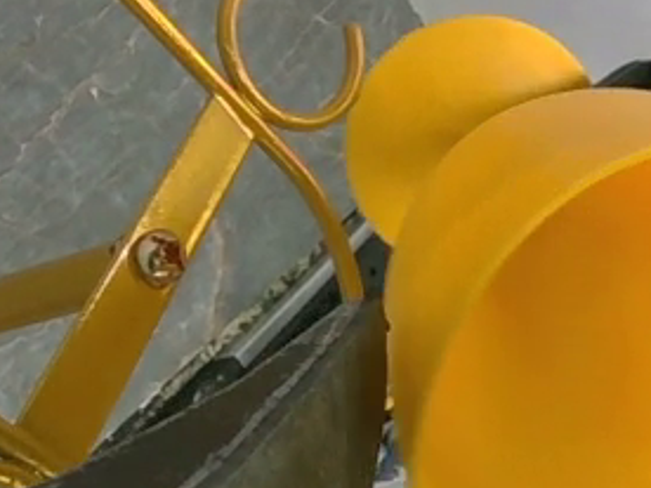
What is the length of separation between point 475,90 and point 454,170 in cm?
10.9

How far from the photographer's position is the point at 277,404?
10.4 cm

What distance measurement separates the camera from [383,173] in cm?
28.4

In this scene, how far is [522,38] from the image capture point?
10.85 inches

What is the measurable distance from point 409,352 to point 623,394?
58mm

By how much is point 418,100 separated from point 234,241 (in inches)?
14.99

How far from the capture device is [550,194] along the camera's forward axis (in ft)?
0.42

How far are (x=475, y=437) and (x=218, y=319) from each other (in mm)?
470

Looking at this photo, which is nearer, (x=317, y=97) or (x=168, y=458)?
(x=168, y=458)

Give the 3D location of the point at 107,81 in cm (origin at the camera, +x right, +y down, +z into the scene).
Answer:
(-11.4, -9.0, 59.9)

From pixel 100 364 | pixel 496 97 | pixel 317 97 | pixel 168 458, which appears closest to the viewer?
pixel 168 458

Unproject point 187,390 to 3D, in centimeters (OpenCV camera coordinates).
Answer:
(-7.1, 8.0, 60.5)

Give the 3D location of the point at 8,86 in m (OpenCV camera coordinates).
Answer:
(-0.151, -0.079, 0.556)

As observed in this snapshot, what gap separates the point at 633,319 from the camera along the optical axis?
7.14 inches

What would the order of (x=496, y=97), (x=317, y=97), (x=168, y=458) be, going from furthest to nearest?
(x=317, y=97)
(x=496, y=97)
(x=168, y=458)

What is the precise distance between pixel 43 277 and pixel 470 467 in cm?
8.0

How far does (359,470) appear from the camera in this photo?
0.13 metres

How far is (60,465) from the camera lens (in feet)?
0.53

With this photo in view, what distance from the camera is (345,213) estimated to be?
727mm

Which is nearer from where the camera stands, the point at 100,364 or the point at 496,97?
the point at 100,364

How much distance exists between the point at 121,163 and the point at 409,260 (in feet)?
1.50

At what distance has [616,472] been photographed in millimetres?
172
